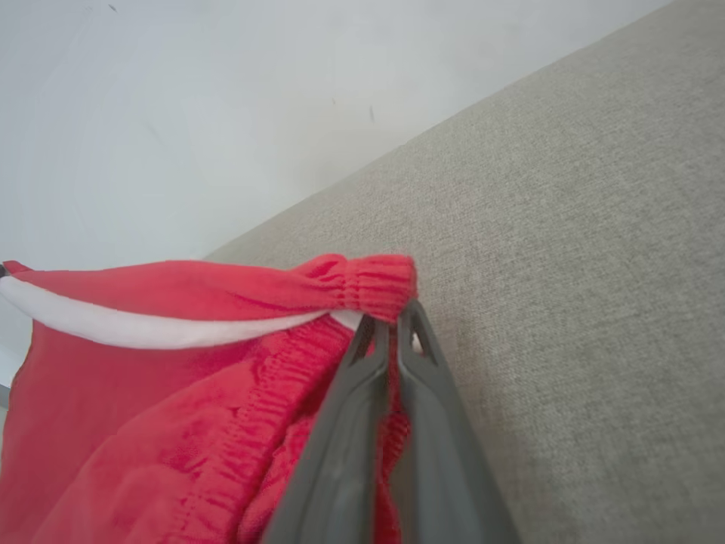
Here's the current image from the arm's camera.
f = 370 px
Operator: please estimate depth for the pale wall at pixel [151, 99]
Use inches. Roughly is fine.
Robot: Roughly 21 inches
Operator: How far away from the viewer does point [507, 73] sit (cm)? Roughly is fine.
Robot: Roughly 44 centimeters
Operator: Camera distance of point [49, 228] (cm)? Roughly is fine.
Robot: Roughly 67 centimeters
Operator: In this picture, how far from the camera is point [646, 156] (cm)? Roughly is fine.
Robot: Roughly 14 centimeters
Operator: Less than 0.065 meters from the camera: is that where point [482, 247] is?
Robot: No
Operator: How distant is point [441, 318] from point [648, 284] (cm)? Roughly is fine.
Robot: Roughly 7 centimeters
